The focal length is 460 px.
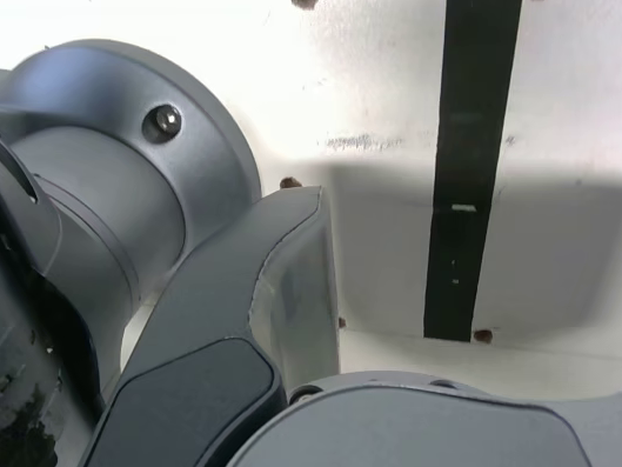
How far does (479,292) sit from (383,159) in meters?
0.069

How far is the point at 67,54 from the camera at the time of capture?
146mm

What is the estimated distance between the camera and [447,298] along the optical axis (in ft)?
0.608

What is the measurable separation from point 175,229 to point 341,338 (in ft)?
0.313

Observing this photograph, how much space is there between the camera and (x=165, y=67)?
0.486 feet

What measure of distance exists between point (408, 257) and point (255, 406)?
0.403ft

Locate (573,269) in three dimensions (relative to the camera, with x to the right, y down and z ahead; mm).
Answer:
(96, 13, 164)

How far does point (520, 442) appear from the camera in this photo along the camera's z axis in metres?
0.051

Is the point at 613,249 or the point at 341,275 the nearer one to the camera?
the point at 613,249

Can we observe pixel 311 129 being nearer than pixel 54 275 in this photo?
No

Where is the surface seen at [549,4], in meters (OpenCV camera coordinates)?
(0.063, -0.061, 0.119)

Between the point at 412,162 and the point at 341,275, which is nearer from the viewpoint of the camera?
the point at 412,162

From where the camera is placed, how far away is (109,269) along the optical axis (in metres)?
0.126

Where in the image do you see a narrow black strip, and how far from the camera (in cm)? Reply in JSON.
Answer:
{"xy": [468, 151], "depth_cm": 14.7}

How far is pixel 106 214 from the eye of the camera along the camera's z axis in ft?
0.424

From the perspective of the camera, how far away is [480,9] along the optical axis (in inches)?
4.86

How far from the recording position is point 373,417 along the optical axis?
2.25 inches

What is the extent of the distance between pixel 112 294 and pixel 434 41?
115 mm
